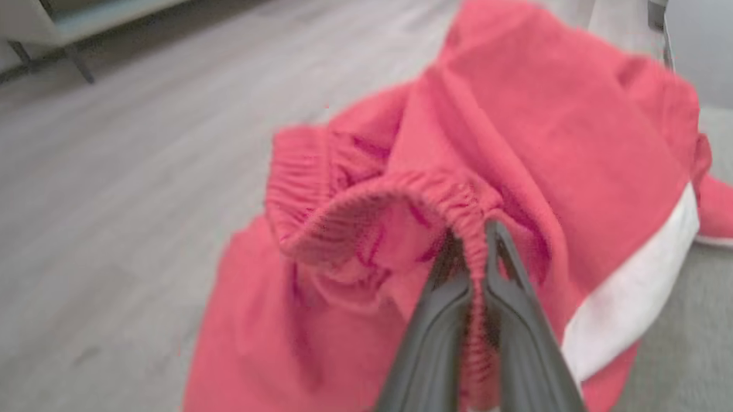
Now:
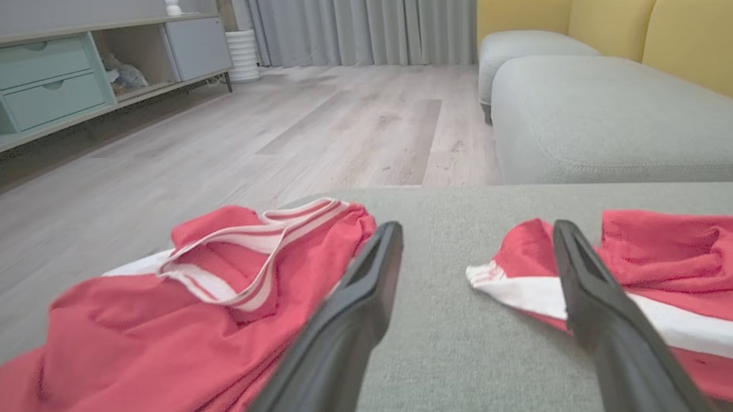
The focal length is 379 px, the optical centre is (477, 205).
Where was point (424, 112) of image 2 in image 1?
[576, 5]
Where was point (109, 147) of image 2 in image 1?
[269, 7]
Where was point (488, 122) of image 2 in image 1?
[655, 26]
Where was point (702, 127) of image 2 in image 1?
out of view
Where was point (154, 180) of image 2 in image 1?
[310, 45]
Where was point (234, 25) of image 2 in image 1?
out of view
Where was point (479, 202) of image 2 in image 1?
out of view
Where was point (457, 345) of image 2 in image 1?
out of view
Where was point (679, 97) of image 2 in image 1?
out of view
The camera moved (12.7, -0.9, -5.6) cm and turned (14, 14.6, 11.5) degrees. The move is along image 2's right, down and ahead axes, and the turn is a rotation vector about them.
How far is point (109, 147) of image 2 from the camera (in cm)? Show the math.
Match in image 1: (269, 7)
Lens distortion: too large to triangulate
Estimated depth ≈ 167.7 cm
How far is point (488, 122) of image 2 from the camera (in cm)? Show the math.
Match in image 1: (655, 26)
Lens distortion: small
Corrected for the turn = (655, 26) rotated by (-14, -14.6, -11.5) degrees = (514, 119)
Parallax in x = 514 − 488 = 26 px
Pixels from centre = 514 − 477 = 37 px
Depth = (focal length × move right − pixels from centre × move ahead) ÷ parallax = (379 × 12.7 − 37 × (-5.6)) ÷ 26 = (4813.3 − (-207.2)) ÷ 26 = 5020.5 ÷ 26 = 193.1 cm
